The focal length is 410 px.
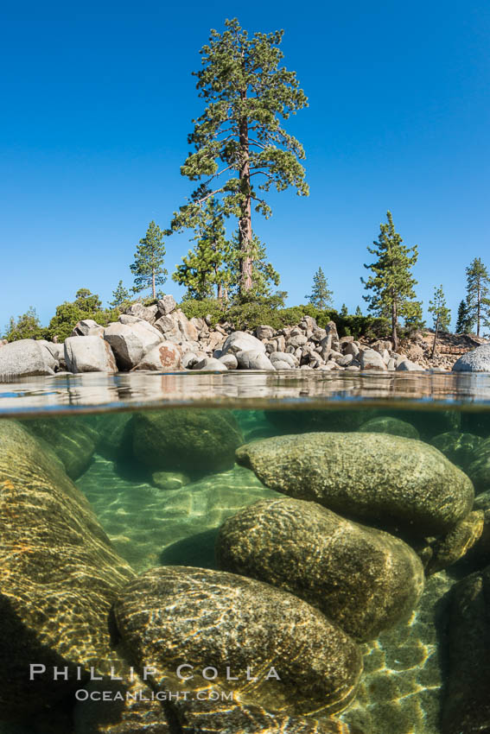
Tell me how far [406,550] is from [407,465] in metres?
1.11

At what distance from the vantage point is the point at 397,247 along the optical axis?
34.7 metres

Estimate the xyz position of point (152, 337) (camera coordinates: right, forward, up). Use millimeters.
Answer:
(-3207, 14391, 1034)

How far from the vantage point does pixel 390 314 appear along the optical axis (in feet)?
110

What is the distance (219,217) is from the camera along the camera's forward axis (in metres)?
31.0

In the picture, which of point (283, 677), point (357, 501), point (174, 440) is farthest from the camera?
point (174, 440)

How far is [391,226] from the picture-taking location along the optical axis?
3512 centimetres

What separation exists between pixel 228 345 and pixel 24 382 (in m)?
9.90

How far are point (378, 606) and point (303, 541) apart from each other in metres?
1.08

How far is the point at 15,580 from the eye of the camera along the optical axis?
392cm

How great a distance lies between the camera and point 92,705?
341 centimetres

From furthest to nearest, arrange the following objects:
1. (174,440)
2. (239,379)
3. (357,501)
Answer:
(239,379) > (174,440) > (357,501)

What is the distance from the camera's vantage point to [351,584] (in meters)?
4.57

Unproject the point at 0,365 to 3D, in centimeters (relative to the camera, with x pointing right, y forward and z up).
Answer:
(-593, 1006, 3)

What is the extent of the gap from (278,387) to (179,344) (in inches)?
470

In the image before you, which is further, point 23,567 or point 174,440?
point 174,440

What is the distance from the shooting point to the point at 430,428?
384 inches

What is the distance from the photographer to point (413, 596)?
5016mm

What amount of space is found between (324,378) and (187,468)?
4526mm

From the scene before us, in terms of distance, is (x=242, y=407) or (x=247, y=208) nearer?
(x=242, y=407)

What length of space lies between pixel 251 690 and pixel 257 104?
110ft

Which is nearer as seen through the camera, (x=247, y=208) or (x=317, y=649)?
(x=317, y=649)

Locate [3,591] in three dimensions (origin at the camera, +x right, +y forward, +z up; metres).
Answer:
(-2.21, 3.80, -2.06)
